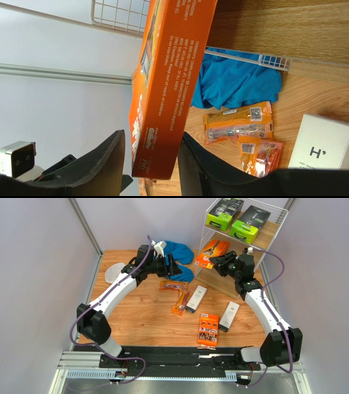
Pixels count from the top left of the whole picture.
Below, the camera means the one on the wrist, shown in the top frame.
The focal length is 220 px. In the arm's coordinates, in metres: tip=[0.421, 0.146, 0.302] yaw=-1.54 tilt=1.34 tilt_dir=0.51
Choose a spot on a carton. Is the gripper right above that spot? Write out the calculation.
Carton: pixel (171, 64)
Going straight down, the gripper lands at: (340, 136)
Error right in the image ≈ 0.052 m, ignoring height (the point only appears left of the landing spot because of the viewpoint)
Error up in the image ≈ 0.029 m
Image right, in the arm's axes = (cos(yaw), sin(yaw)) = (cos(-1.54), sin(-1.54)) = (0.031, -1.000)
Image up, in the arm's axes = (-sin(yaw), cos(yaw)) = (1.000, 0.031)
Move = error right × image right + error up × image up = 0.052 × (0.031, -1.000) + 0.029 × (1.000, 0.031) = (0.031, -0.051) m
Target = tip + move = (0.421, 0.146) + (0.031, -0.051) = (0.452, 0.095) m
Length of the move = √(0.031² + (-0.051)²) = 0.060 m
Lined up (within 0.02 m)? 0.060 ≥ 0.02, so no
